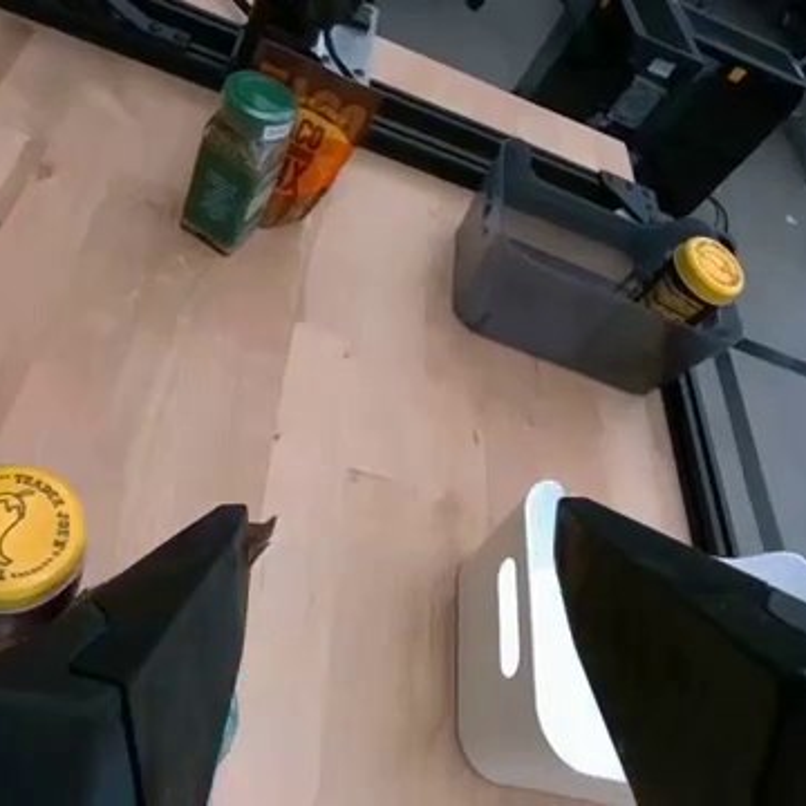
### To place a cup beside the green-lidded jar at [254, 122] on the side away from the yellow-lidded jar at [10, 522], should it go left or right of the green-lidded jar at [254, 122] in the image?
right

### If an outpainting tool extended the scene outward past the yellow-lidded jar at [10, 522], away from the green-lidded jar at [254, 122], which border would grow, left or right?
left

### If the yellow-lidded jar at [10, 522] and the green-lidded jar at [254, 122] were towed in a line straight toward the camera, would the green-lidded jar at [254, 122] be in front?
no

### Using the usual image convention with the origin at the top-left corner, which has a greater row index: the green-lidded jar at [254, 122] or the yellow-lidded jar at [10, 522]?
the yellow-lidded jar

